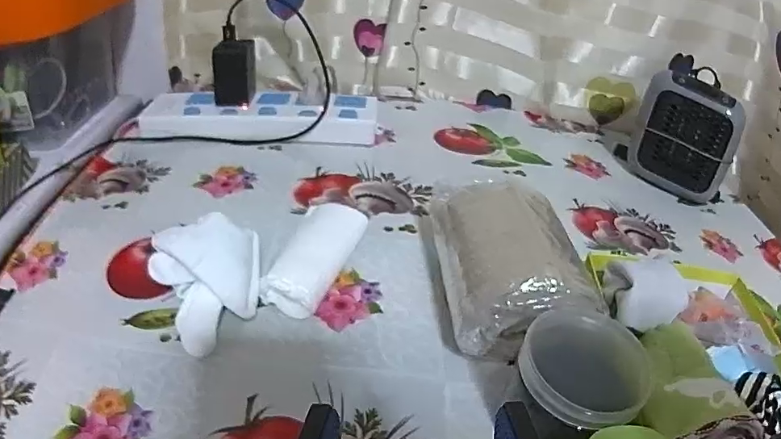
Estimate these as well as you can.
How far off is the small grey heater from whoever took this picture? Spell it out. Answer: Forty-seven centimetres.
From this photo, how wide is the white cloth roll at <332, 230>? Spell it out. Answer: Four centimetres.
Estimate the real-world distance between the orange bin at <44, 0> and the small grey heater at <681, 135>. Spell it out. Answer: Sixty-seven centimetres.
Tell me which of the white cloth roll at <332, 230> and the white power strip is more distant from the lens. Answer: The white power strip.
